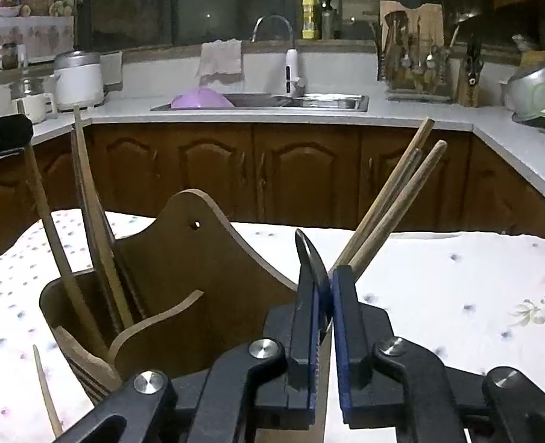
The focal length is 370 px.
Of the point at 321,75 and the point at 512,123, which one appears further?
the point at 321,75

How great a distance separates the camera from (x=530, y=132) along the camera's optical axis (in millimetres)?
876

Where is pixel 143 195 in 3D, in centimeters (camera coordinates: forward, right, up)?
(143.6, -52.3, 9.4)

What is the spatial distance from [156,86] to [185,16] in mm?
432

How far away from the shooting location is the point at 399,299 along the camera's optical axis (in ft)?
1.211

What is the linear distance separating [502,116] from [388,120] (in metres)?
0.491

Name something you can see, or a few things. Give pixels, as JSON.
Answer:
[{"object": "dark handle", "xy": [308, 251]}]

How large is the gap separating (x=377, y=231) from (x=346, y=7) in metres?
1.783

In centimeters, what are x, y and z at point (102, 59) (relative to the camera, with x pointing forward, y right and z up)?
(178.6, -97.8, 86.2)

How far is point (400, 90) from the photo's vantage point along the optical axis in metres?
1.387

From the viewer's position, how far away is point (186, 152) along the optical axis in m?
1.304

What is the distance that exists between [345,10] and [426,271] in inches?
62.80

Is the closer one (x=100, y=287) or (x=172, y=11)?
(x=100, y=287)

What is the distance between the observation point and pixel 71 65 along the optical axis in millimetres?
1454

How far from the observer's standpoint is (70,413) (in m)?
0.245

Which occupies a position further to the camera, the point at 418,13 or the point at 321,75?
the point at 321,75

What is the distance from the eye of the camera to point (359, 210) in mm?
1231

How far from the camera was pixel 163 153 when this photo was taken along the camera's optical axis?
133.1cm
